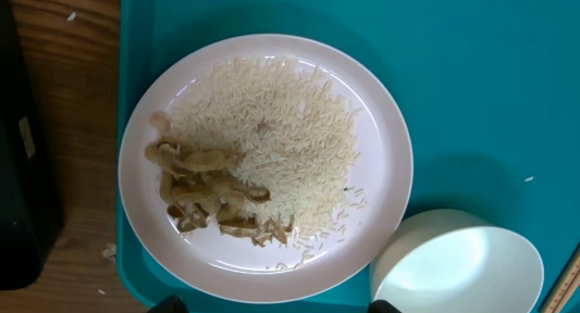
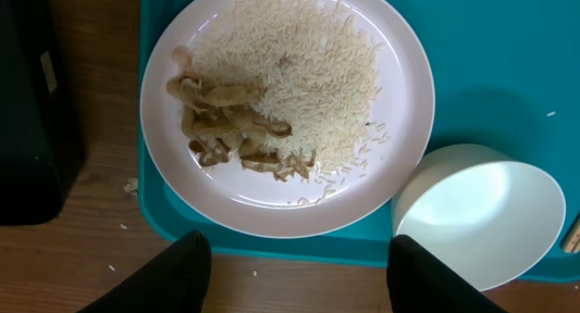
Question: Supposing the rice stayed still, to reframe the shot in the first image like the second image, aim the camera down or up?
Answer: Down.

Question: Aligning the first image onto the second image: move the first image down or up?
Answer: Up.

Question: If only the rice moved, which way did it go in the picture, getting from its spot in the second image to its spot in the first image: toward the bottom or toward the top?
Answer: Toward the bottom.

